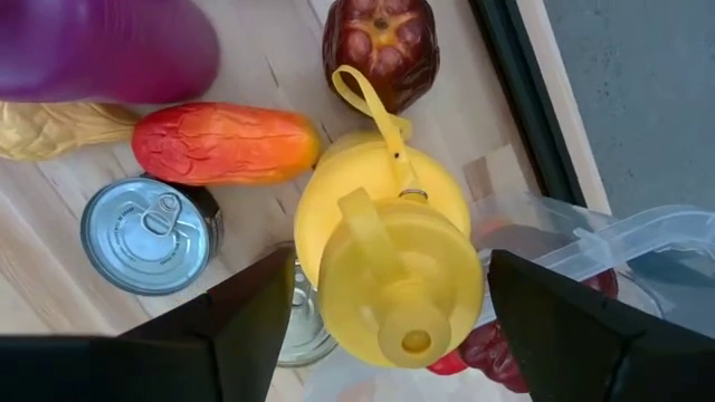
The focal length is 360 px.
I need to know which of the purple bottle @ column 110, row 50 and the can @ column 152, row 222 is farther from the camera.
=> can
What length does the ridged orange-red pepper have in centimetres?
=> 11.3
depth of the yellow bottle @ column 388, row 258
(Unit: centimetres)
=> 8.7
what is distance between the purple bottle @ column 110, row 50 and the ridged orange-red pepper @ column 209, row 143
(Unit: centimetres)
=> 7.8
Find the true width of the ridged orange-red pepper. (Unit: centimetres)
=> 4.8
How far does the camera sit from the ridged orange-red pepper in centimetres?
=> 21.3
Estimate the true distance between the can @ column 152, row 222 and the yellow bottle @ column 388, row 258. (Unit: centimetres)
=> 21.4
